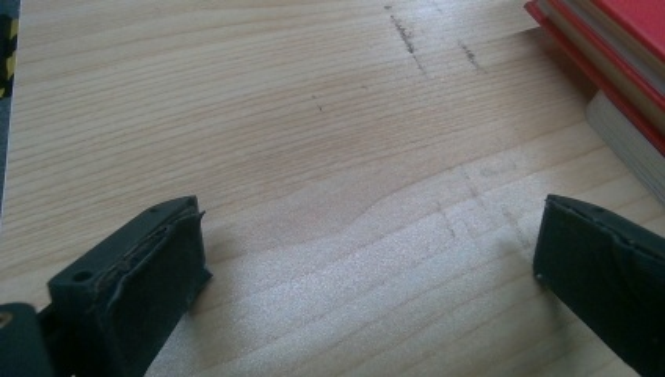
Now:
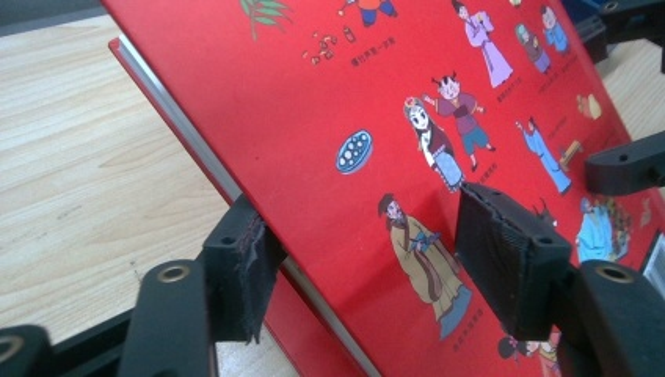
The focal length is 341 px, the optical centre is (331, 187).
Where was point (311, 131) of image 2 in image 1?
out of view
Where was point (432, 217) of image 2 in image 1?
out of view
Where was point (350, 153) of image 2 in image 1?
out of view
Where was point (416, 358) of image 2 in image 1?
out of view
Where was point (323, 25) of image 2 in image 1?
out of view
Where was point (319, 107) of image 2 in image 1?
out of view
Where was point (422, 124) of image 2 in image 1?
out of view
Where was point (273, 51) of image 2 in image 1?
out of view
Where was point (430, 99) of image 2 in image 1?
out of view
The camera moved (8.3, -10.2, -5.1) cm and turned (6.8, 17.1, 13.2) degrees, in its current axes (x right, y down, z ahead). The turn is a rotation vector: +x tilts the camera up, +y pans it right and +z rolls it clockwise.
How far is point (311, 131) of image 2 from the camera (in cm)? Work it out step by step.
Match in image 1: out of view, so can't triangulate
Estimated depth ≈ 8.1 cm
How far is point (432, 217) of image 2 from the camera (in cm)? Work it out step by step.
Match in image 1: out of view, so can't triangulate
Estimated depth ≈ 9.2 cm
